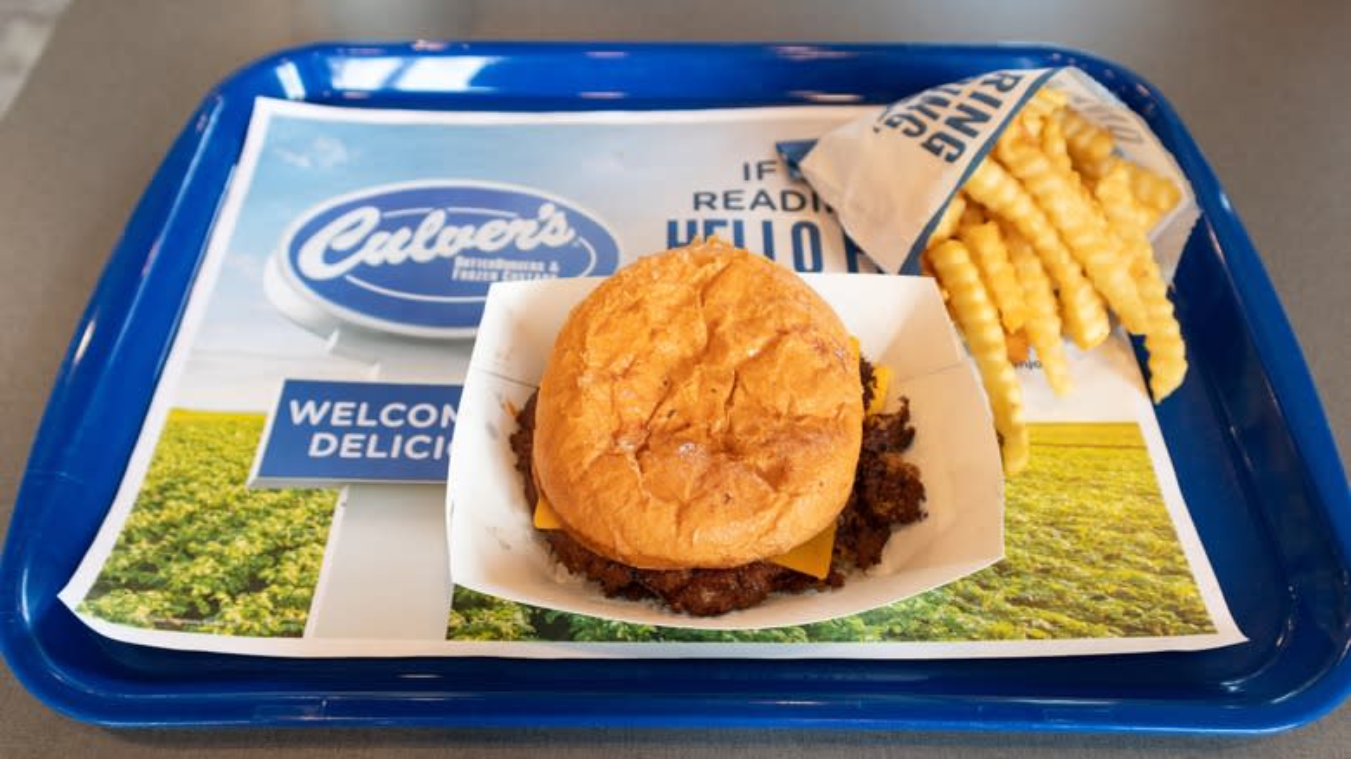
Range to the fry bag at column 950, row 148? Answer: From the lens, the fry bag at column 950, row 148 is about 41.0 centimetres away.
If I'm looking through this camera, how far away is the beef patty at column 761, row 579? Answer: In this image, the depth of the beef patty at column 761, row 579 is roughly 31.6 centimetres.
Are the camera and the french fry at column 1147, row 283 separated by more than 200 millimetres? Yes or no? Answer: yes
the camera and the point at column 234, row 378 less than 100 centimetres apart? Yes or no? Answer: yes
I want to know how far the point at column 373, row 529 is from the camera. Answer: The point at column 373, row 529 lies at roughly 36.5 centimetres from the camera.
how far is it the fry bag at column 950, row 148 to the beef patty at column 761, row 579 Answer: A straight line from the fry bag at column 950, row 148 to the beef patty at column 761, row 579 would be 18.4 centimetres long.
